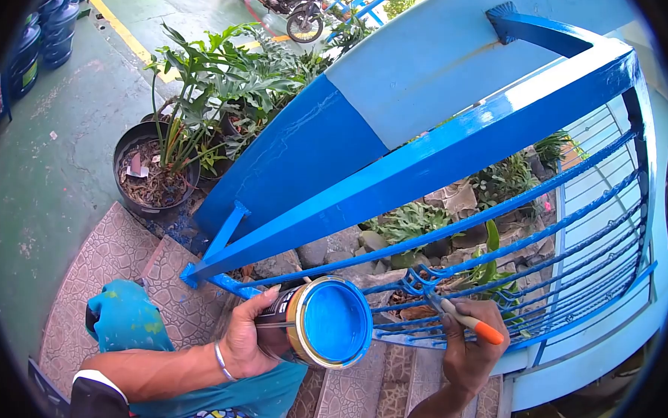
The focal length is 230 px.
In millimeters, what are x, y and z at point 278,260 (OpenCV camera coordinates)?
(-236, 222, 949)

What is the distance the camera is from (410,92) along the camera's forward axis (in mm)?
387

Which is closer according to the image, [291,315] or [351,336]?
[291,315]

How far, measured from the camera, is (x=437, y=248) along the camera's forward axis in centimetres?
158.2

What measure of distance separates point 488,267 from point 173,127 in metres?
1.213

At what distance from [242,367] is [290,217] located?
213mm

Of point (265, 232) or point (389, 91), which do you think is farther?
point (389, 91)

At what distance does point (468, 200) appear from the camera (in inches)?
57.08

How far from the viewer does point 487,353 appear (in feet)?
0.563

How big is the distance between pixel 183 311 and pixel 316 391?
1.709 ft

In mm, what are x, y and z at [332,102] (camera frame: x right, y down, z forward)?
(-3, -216, 434)

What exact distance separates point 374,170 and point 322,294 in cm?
15.6

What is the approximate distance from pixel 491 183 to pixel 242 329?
1.696 m

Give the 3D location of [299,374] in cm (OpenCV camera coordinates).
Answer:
(-9.5, 46.2, 51.5)

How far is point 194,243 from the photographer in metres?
0.925

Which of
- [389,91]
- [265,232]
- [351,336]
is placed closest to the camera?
[351,336]

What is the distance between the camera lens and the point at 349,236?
1.452 m

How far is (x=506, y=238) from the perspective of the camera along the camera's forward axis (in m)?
1.111

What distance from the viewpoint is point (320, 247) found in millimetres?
1120

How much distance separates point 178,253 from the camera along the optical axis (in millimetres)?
681

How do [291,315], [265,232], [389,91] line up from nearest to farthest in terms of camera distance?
[291,315]
[265,232]
[389,91]

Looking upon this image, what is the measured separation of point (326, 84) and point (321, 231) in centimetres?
30.6
